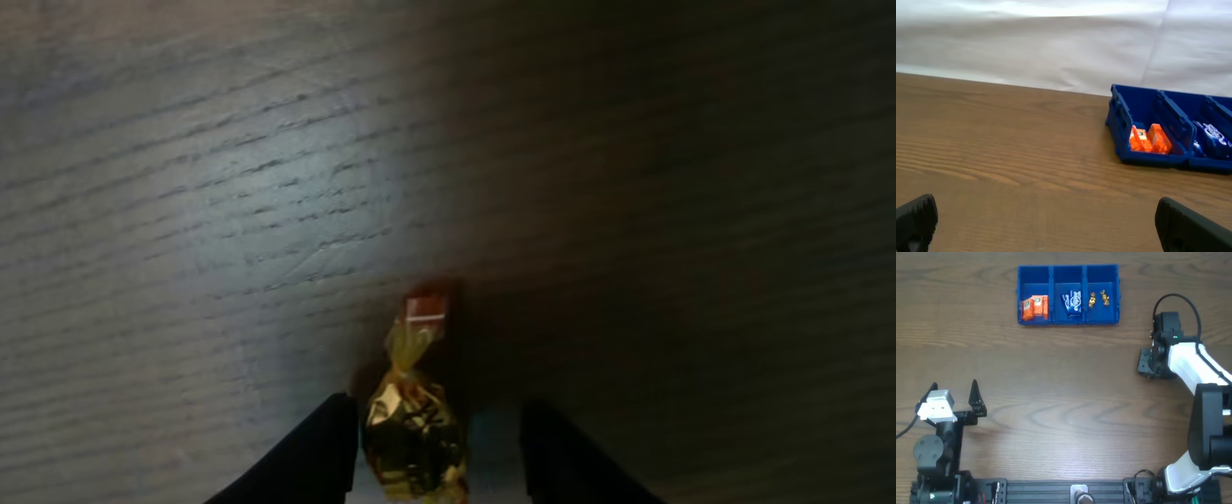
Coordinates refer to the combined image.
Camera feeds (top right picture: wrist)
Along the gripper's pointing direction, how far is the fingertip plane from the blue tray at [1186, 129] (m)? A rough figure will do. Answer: 0.25 m
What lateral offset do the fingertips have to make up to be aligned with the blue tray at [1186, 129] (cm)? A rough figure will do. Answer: 21 cm to the right
